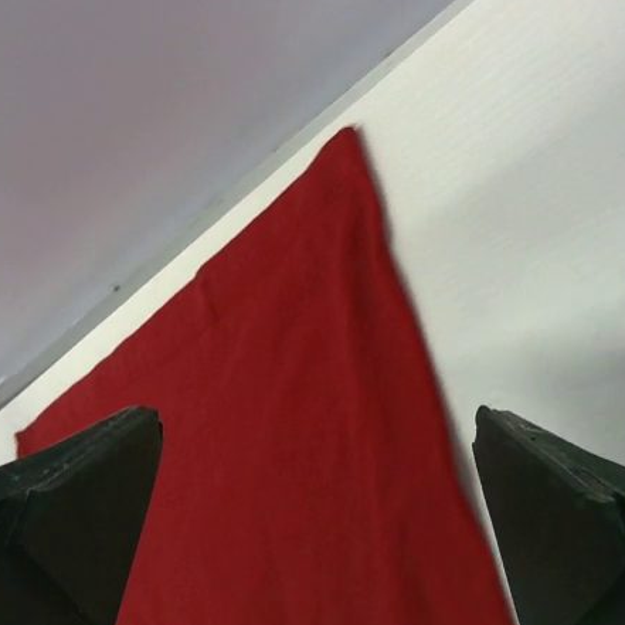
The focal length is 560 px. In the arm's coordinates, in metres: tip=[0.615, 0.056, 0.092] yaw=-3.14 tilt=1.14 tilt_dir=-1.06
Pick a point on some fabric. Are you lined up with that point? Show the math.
Fabric: pixel (313, 537)
Going straight down, the gripper lands at: (463, 386)
Gap right in the picture ≈ -0.076 m
Gap up in the picture ≈ -0.072 m
Picture right, in the arm's axes = (cos(yaw), sin(yaw)) = (cos(-3.14), sin(-3.14)) = (-1.000, -0.002)
Picture up, in the arm's axes = (-sin(yaw), cos(yaw)) = (0.002, -1.000)
Move = gap right × picture right + gap up × picture up = -0.076 × (-1.000, -0.002) + (-0.072) × (0.002, -1.000) = (0.076, 0.072) m
Goal = tip + move = (0.615, 0.056) + (0.076, 0.072) = (0.691, 0.128) m
Distance to move = √(0.076² + 0.072²) = 0.105 m
Lined up (within 0.02 m)? 0.105 ≥ 0.02, so no
